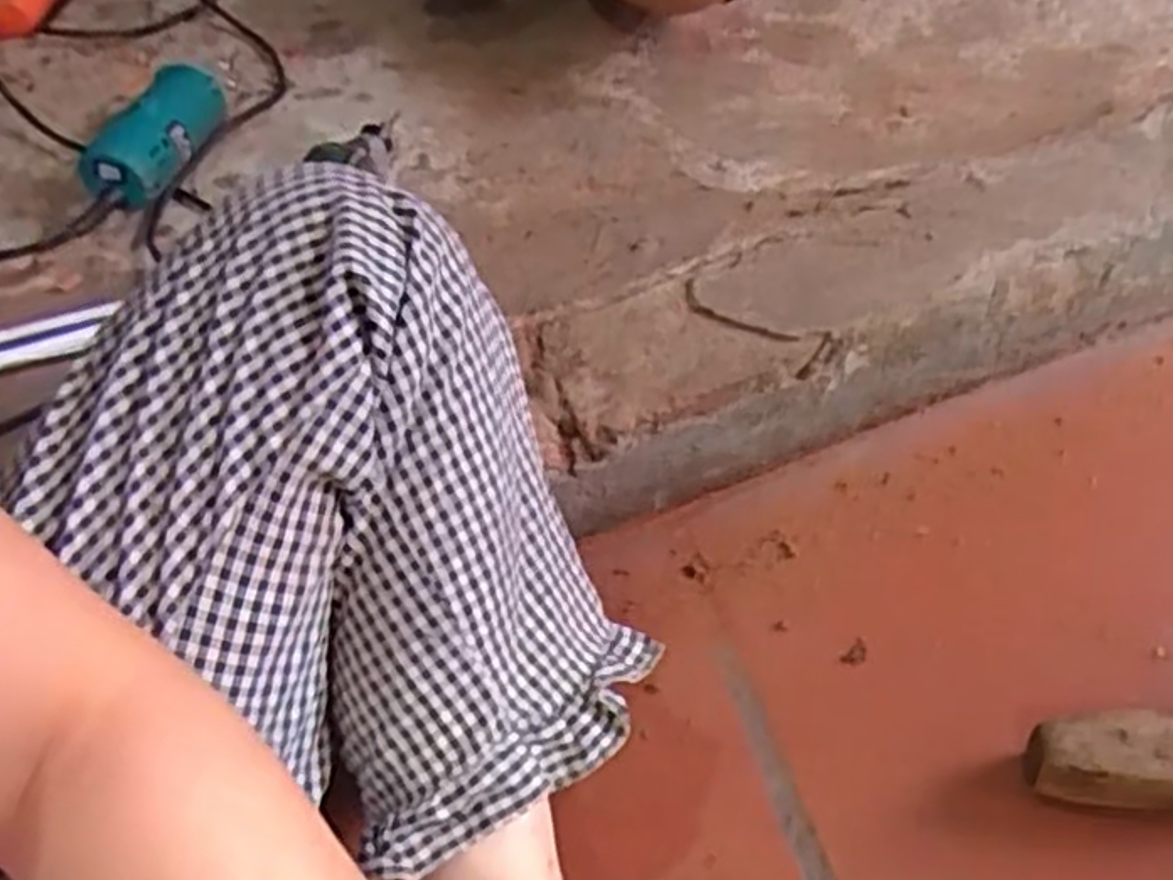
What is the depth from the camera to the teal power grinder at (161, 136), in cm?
76.8
